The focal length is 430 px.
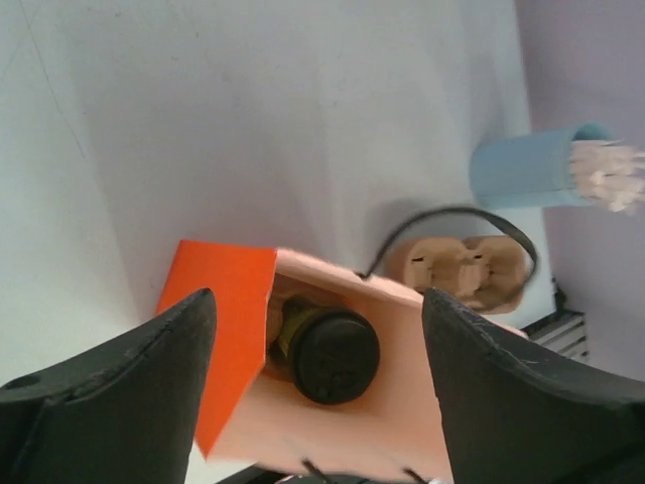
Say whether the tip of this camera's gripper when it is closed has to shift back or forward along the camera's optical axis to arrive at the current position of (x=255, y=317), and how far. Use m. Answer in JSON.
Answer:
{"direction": "forward", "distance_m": 0.083}

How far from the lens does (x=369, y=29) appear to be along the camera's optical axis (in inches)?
22.04

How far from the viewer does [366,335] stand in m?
0.403

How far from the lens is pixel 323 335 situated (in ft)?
1.275

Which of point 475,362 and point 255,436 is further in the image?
point 255,436

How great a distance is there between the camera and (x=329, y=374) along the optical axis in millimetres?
390

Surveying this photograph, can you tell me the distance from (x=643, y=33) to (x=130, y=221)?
0.724 m

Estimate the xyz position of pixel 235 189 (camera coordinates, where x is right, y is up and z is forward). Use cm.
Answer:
(-9.7, 5.9, 48.3)

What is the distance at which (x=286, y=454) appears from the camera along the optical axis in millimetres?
242

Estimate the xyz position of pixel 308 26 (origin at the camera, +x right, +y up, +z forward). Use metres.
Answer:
(-0.016, 0.259, 0.520)

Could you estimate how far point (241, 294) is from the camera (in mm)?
257

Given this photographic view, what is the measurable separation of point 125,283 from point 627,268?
29.59 inches

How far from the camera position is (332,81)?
53.7 centimetres

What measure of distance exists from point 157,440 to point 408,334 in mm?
343

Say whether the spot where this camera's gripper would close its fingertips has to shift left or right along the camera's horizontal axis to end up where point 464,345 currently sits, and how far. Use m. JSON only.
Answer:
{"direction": "right", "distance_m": 0.035}

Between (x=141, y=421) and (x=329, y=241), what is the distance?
0.459 meters

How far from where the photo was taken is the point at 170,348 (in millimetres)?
103

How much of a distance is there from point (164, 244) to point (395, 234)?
0.298 metres

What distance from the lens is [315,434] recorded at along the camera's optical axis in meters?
0.301

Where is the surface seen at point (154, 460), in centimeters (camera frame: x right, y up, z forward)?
(-3.6, -4.7, 9.3)

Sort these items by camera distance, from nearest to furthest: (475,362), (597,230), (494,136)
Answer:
(475,362) < (494,136) < (597,230)

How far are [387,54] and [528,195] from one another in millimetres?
267

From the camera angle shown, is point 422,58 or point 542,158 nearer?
point 542,158

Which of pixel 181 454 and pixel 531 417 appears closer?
pixel 531 417

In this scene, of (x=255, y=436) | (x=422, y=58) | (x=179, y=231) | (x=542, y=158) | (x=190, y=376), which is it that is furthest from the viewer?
(x=422, y=58)

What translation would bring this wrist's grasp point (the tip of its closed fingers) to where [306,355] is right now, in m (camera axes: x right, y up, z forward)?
(-0.012, -0.082, 0.233)

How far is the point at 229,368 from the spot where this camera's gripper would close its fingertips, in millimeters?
111
